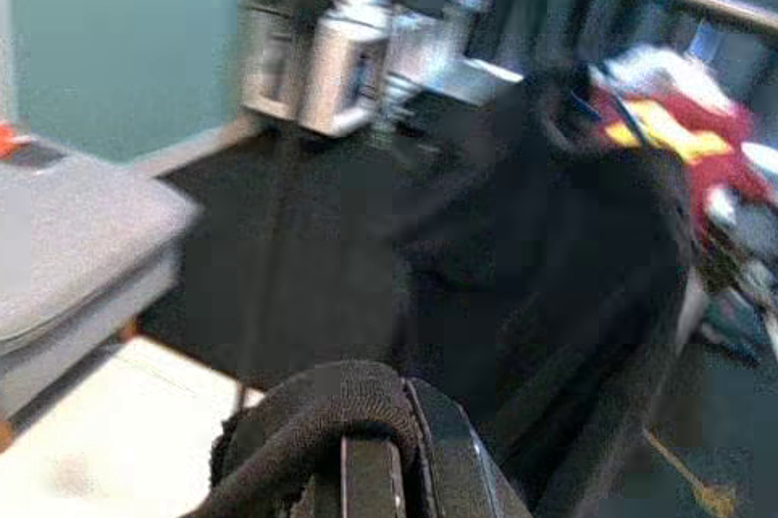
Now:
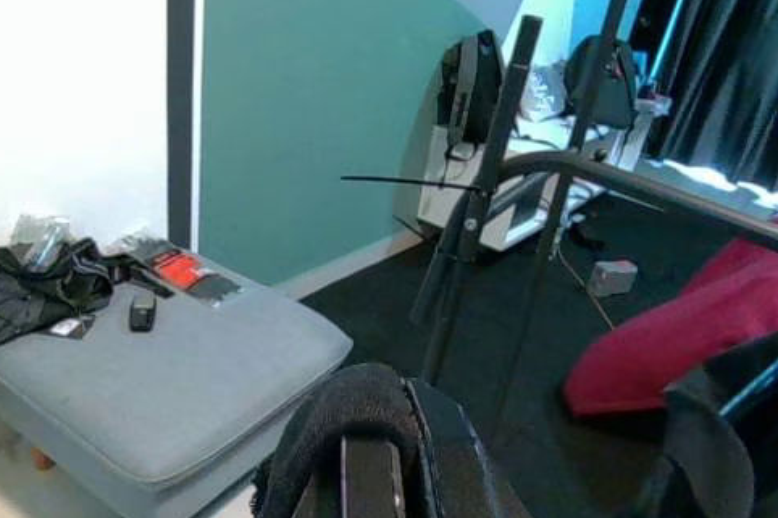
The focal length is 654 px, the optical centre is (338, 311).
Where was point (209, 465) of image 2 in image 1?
[53, 331]
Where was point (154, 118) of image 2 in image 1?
out of view
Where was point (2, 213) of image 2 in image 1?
out of view
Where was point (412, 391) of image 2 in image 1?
on the gripper
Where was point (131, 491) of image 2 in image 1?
out of view
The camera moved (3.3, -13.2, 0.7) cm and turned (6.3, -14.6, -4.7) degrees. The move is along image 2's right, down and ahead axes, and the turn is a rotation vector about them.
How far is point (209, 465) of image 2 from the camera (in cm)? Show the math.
Match in image 1: (53, 331)
Lens distortion: small
With the camera's turn undone = (53, 331) rotated by (-6.3, 14.6, 4.7) degrees = (230, 384)
Parallax in y = 384 − 465 = -81 px
Pixels from centre = 384 − 311 = 73 px
Depth = (focal length × move down − pixels from centre × move ahead) / parallax = (654 × (-13.2) − 73 × 0.7) / (-81) = (-8632.8 − 51.1) / (-81) = -8683.9 / (-81) = 107.2 cm
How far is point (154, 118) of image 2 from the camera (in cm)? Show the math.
Match in image 1: out of view, so can't triangulate
Estimated depth ≈ 135.5 cm
